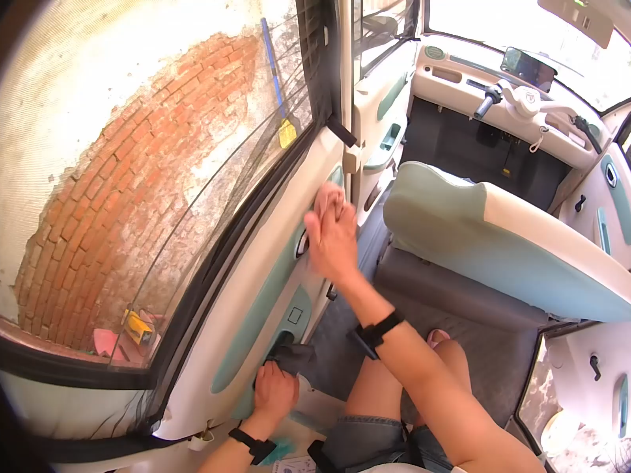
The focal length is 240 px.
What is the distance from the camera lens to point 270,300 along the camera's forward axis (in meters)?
0.40

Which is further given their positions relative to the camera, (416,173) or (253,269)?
(416,173)

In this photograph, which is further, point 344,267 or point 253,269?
point 344,267

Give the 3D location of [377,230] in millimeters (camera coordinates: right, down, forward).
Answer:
(285, -25, 1099)

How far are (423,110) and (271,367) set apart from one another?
4.160 ft

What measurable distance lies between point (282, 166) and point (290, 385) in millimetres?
394

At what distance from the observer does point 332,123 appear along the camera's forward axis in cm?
39.0

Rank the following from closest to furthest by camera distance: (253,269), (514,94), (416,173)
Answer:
1. (253,269)
2. (416,173)
3. (514,94)

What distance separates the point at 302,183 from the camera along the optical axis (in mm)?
368

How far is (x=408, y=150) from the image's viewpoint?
3.633 feet

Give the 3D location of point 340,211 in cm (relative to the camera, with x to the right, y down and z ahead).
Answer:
(4.3, -4.4, 42.4)

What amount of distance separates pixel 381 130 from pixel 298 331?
1.920ft

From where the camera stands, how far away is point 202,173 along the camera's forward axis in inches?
51.00

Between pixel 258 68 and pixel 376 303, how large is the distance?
1507 millimetres

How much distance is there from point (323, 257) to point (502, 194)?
0.950 ft

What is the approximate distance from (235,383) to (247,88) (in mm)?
1486

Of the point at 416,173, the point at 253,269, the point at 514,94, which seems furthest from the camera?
the point at 514,94

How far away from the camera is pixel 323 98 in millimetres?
342

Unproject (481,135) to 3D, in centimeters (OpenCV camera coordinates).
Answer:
(96.8, -60.3, 110.5)

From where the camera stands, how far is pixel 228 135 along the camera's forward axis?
1.34 m

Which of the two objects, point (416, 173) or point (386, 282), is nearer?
point (416, 173)

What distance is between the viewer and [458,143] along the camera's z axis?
1.14 meters

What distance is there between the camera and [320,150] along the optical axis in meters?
0.39
